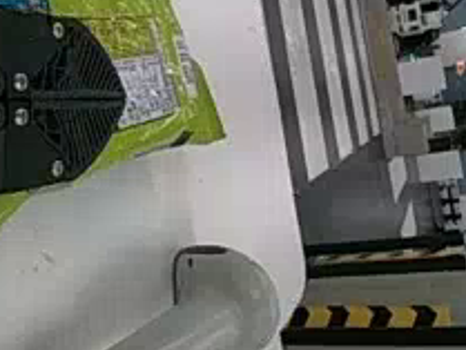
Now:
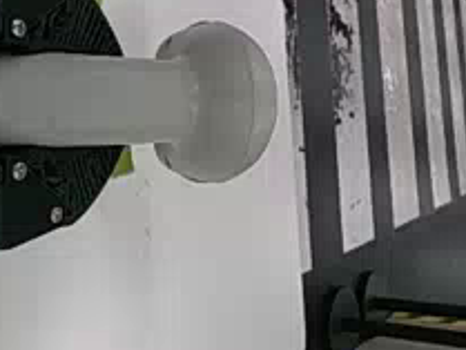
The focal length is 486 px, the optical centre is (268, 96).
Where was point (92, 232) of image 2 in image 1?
[165, 176]
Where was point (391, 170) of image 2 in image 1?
[301, 127]
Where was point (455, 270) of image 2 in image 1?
[362, 212]
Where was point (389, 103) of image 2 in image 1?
[293, 63]
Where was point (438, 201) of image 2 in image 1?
[342, 152]
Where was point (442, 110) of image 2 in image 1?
[338, 67]
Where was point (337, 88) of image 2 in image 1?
hidden
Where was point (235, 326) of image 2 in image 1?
[261, 252]
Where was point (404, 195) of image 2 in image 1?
[314, 148]
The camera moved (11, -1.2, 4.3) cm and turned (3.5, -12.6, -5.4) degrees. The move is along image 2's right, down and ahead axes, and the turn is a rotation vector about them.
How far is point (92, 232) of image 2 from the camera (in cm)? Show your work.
In image 1: (165, 176)
Lens distortion: small
With the camera's turn undone = (165, 176) rotated by (-3.5, 12.6, 5.4) degrees = (264, 200)
Parallax in x = 264 - 92 = 172 px
Pixels from centre = 264 - 268 = -4 px
Depth = (focal length * move right - pixels from centre * move ahead) / parallax = (486 * 11 - (-4) * 4.3) / 172 = (5346 - (-17.2)) / 172 = 5363.2 / 172 = 31.2 cm
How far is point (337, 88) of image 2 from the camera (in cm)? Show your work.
In image 1: hidden, so can't triangulate
Estimated depth: about 247.6 cm
